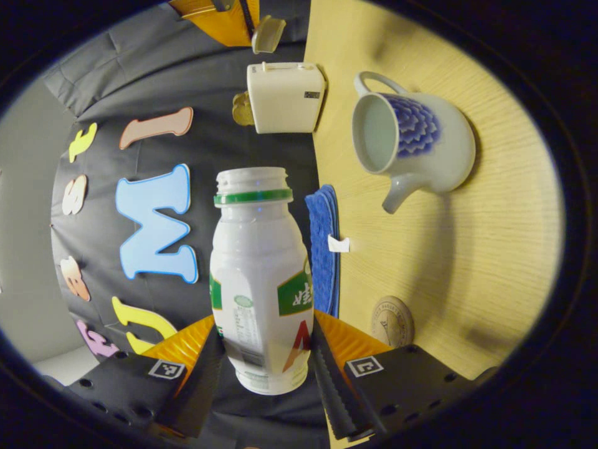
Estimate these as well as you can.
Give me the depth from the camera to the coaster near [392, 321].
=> Roughly 200 mm from the viewpoint.
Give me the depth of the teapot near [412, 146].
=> Roughly 85 mm from the viewpoint.
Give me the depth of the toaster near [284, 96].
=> Roughly 331 mm from the viewpoint.
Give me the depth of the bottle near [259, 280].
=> Roughly 85 mm from the viewpoint.
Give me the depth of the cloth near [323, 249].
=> Roughly 437 mm from the viewpoint.
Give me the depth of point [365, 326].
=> Roughly 269 mm from the viewpoint.
